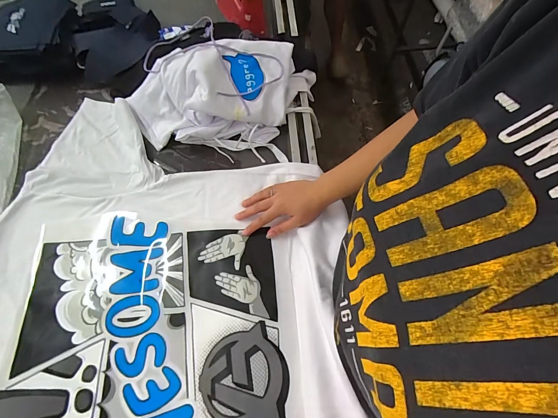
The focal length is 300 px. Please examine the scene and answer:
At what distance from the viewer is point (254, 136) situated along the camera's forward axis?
25.75 inches

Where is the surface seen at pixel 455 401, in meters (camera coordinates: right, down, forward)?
(0.106, 0.116, 0.182)

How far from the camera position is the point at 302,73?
70.7 centimetres

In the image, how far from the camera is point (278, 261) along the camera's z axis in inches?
21.18

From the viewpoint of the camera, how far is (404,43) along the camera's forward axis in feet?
5.496

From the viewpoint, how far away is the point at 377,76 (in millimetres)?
2011

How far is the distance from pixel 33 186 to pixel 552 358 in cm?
76.6

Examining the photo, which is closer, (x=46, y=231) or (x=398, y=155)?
(x=398, y=155)

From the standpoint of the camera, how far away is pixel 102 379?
0.465 meters

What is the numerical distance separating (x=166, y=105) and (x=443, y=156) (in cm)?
57.4

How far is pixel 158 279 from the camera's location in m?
0.521

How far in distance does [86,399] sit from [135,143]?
453 millimetres

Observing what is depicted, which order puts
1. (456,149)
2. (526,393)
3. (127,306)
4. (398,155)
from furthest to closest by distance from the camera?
1. (127,306)
2. (398,155)
3. (456,149)
4. (526,393)

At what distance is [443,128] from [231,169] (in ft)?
1.473

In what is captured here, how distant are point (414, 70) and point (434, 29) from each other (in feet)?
1.194

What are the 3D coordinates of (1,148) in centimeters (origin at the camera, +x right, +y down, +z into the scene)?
(-56.6, -12.5, 61.8)

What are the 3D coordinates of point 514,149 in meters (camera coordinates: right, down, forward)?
(0.138, -0.035, 0.178)

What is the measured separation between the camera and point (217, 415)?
0.446 m

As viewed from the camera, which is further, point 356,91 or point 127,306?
point 356,91

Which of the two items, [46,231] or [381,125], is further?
[381,125]

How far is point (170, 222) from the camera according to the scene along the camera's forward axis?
22.52 inches

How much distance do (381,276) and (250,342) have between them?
0.318m

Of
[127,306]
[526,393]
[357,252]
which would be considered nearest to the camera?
[526,393]
